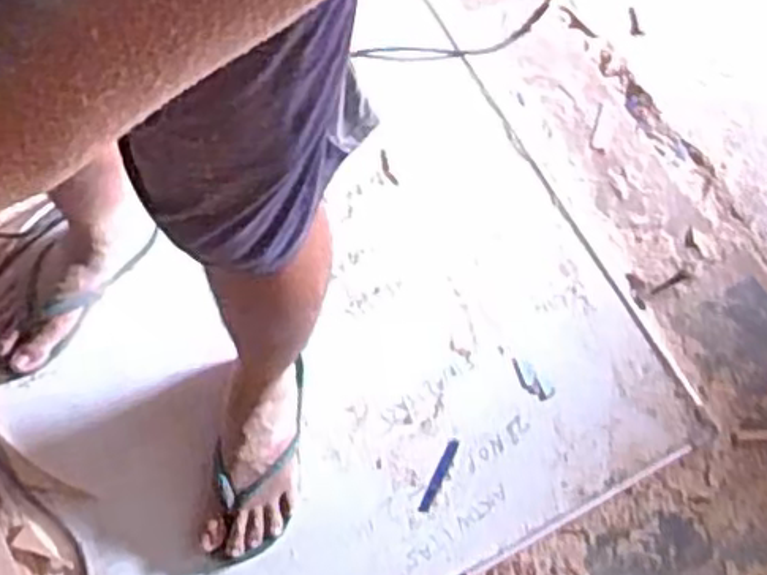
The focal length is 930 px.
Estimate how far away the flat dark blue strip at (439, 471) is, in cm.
110.9
